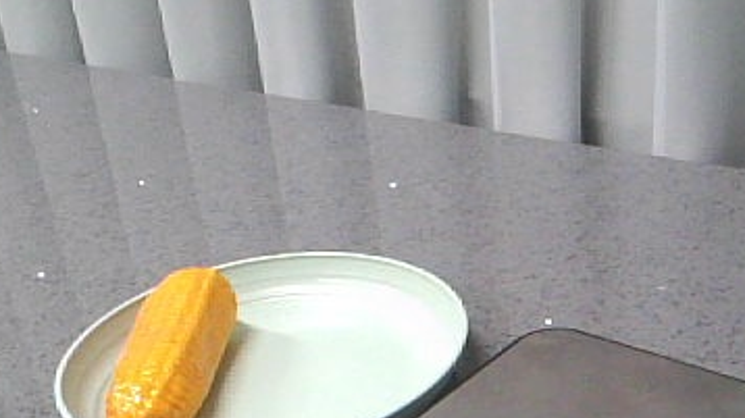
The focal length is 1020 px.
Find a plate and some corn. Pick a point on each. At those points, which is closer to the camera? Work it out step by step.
Plate: at (346, 344), depth ≈ 53.7 cm
Corn: at (169, 358), depth ≈ 48.3 cm
Compare the depths: 48.3 < 53.7
Answer: corn
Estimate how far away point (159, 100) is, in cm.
99.5
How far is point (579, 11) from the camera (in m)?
0.80
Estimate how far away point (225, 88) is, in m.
1.03
